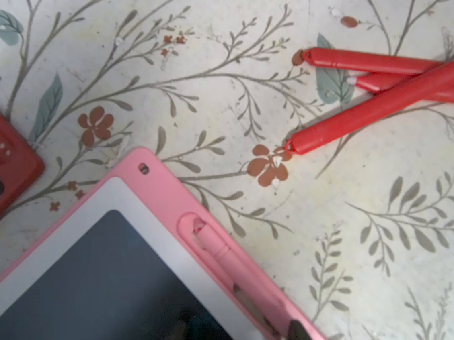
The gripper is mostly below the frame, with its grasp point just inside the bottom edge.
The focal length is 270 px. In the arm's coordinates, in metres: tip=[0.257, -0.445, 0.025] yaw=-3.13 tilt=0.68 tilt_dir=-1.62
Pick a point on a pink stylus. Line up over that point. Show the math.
Pink stylus: at (216, 250)
Where the gripper would land: (233, 330)
Gap right in the picture ≈ -0.007 m
Gap up in the picture ≈ 0.026 m
Picture right, in the arm's axes = (cos(yaw), sin(yaw)) = (cos(-3.13), sin(-3.13)) = (-1.000, -0.012)
Picture up, in the arm's axes = (-sin(yaw), cos(yaw)) = (0.012, -1.000)
Move = gap right × picture right + gap up × picture up = -0.007 × (-1.000, -0.012) + 0.026 × (0.012, -1.000) = (0.007, -0.026) m
New position = tip + move = (0.257, -0.445) + (0.007, -0.026) = (0.264, -0.471) m
Length of the move = √(0.007² + (-0.026)²) = 0.027 m
Lined up before the move (within 0.02 m)? 0.027 ≥ 0.02, so no
